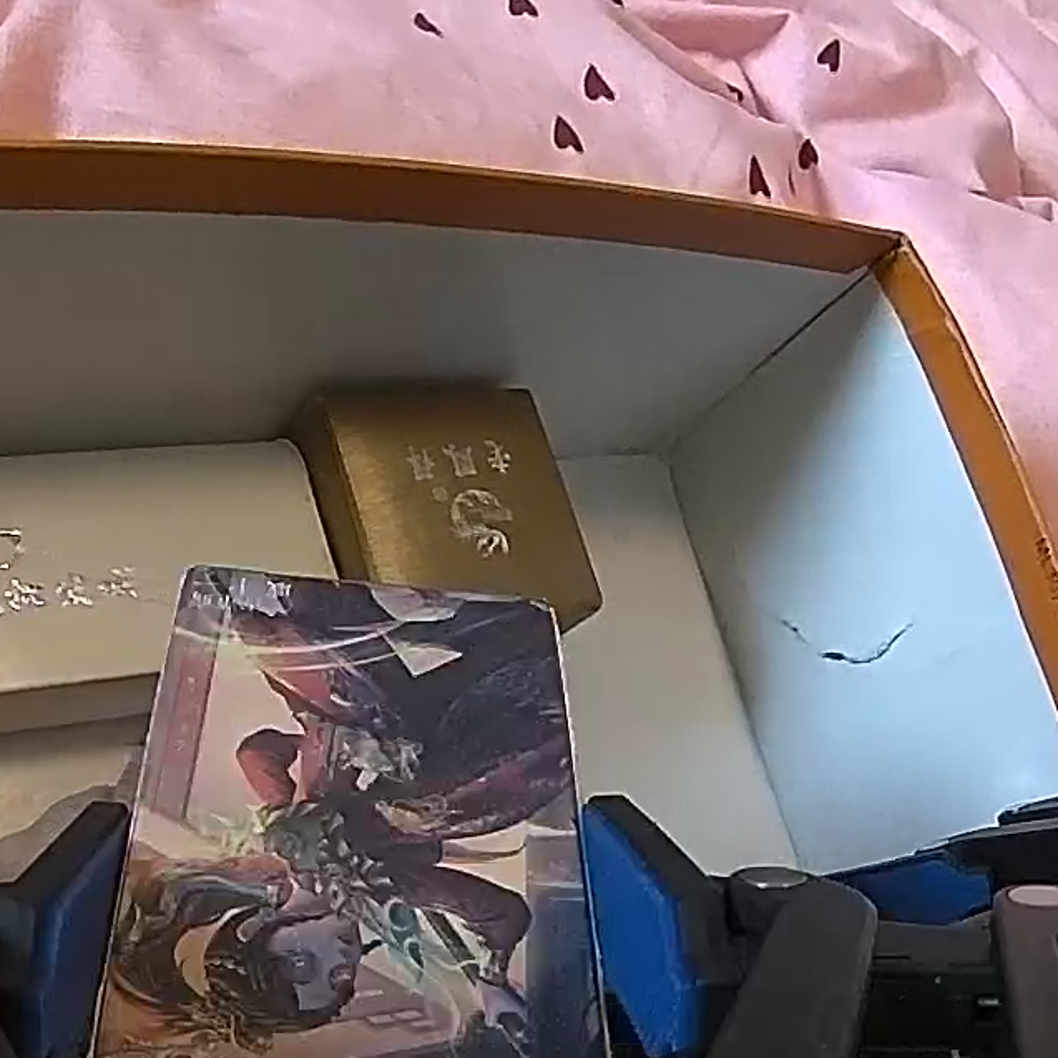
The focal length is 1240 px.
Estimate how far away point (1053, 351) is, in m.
0.365
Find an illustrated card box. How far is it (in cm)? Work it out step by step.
Location: (349, 962)
Opposite edges: (127, 866), (580, 875)
Size in the image = √((580 - 127)² + (875 - 866)²) = 453 px
True size ≈ 4.9 cm
Depth = focal length × true size / size in the image = 1240 × 4.9 / 453 = 13.4 cm
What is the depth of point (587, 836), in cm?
13.6
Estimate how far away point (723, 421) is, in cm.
34.8
